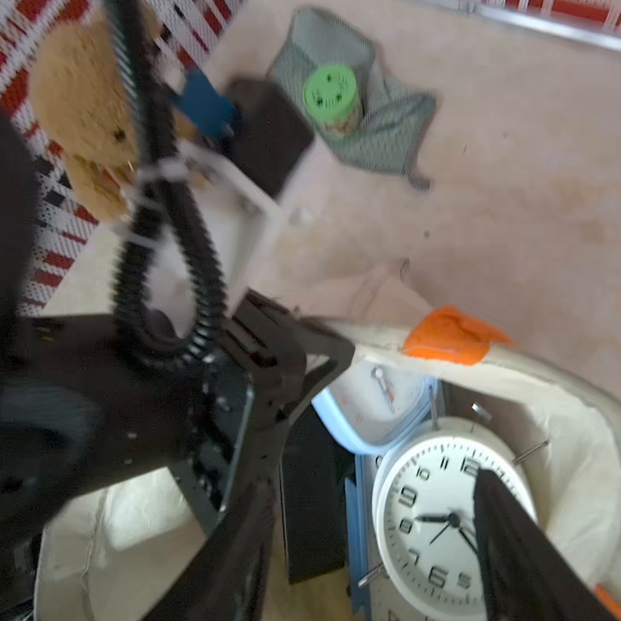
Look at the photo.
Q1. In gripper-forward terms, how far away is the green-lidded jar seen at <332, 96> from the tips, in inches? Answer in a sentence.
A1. The green-lidded jar seen at <332, 96> lies ahead of the gripper tips, along the gripper axis, by 17.2 in.

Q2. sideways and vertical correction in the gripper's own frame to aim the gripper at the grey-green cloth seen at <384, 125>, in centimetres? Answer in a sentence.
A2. To center the grey-green cloth seen at <384, 125> on the tool axis, the gripper moves 1.8 cm to the right and 4.7 cm up.

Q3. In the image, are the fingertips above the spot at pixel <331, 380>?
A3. No.

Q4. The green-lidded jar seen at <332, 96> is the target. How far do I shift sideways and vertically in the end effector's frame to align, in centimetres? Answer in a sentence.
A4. The in-plane displacement from the gripper axis to the green-lidded jar seen at <332, 96> amounts to 4.6 cm to the left and 7.8 cm up.

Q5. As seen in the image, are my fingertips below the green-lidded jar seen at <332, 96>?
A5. Yes.

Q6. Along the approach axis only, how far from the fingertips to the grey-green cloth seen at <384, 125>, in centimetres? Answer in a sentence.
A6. The forward distance from the fingertips along the approach axis to the grey-green cloth seen at <384, 125> is 44.3 cm.

